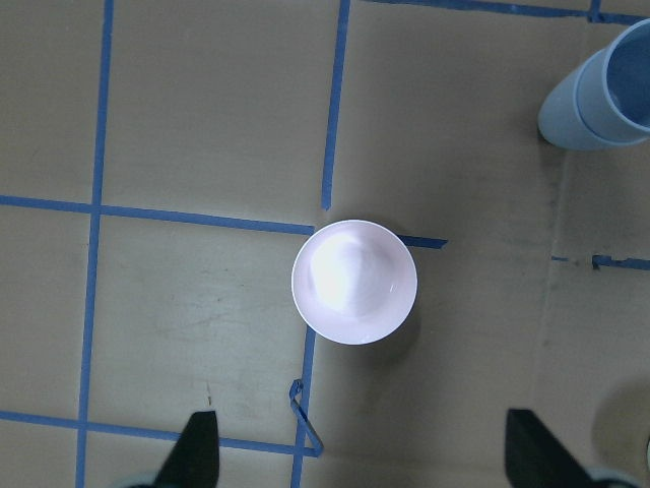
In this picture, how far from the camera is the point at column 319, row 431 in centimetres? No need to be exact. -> That's 50 centimetres.
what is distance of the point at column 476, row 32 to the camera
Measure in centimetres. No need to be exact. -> Approximately 46 centimetres.
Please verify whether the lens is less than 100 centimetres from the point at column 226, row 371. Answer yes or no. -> yes
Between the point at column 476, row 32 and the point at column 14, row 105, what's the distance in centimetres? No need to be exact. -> About 48 centimetres.
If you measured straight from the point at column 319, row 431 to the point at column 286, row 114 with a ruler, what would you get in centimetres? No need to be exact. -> Approximately 34 centimetres.
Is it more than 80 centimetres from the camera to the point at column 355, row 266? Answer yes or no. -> no
